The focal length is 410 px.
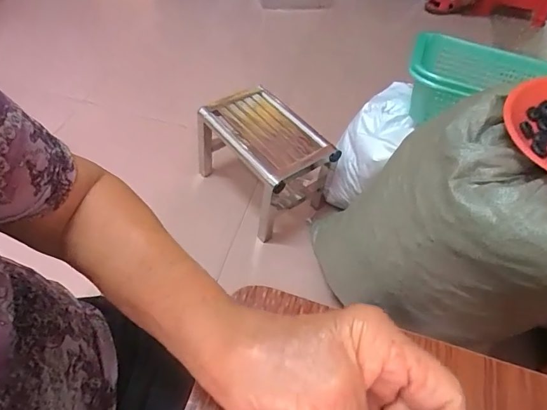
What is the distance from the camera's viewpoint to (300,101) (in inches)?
84.90

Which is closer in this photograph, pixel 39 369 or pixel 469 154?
pixel 39 369

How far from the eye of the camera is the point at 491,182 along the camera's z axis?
493 millimetres

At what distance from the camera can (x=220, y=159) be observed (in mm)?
1070

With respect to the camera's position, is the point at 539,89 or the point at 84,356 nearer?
the point at 84,356

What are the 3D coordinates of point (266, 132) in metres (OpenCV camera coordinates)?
(-0.017, -0.166, 0.946)

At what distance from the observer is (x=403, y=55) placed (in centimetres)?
171.4

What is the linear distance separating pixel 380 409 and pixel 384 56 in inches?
69.90

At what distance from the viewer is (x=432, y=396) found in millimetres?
178

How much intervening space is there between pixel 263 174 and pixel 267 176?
0.053 feet

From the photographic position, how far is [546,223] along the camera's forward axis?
1.478 feet

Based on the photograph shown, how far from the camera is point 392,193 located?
23.26 inches

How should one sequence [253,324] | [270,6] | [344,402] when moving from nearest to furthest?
[344,402]
[253,324]
[270,6]

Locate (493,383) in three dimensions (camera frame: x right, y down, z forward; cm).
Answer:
(15.7, 12.7, 29.9)

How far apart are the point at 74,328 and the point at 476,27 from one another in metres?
1.69

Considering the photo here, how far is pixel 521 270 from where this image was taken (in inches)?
18.16

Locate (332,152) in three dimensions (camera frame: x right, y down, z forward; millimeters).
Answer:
(128, -114, 901)

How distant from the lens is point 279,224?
1.03m

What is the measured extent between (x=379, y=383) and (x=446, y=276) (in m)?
0.41

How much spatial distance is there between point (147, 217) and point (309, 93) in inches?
75.75

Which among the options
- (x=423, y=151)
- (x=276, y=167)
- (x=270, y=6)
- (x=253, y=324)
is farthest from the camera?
(x=270, y=6)

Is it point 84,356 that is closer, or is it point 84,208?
point 84,208

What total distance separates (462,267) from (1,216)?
0.49 m
